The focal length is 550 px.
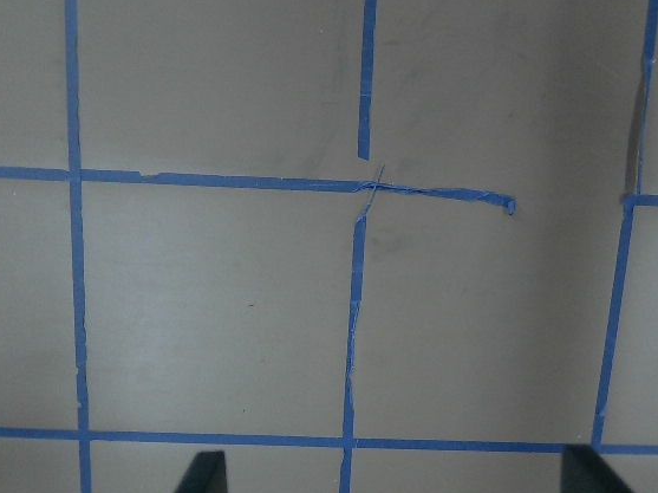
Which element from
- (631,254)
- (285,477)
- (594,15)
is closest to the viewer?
(594,15)

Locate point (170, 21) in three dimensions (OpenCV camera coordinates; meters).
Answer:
(-0.129, -0.183, 0.458)

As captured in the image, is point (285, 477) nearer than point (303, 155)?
No

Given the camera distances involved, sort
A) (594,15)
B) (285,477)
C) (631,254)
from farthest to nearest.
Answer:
(285,477) → (631,254) → (594,15)

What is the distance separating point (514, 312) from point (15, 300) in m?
0.45

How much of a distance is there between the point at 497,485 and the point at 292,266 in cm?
29.0

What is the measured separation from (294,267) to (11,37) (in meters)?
0.30

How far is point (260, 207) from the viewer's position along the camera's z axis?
18.87 inches

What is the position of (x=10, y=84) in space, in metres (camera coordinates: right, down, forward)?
(-0.264, -0.134, 0.466)

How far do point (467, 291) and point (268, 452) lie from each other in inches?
9.40

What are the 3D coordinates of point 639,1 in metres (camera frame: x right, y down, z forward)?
(0.258, -0.203, 0.451)

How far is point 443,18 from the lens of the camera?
0.46m

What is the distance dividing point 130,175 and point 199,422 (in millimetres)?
232

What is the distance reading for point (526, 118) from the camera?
0.47m

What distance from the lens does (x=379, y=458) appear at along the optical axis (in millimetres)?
514

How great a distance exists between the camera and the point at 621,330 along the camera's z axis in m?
0.49

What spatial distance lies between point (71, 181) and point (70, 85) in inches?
3.10

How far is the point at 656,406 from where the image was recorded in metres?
0.50

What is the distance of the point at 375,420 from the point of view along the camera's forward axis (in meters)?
0.51

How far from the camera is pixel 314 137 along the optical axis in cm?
47.0

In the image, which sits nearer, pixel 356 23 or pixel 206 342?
pixel 356 23

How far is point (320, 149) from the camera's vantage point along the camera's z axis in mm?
472

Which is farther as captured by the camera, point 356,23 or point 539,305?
point 539,305
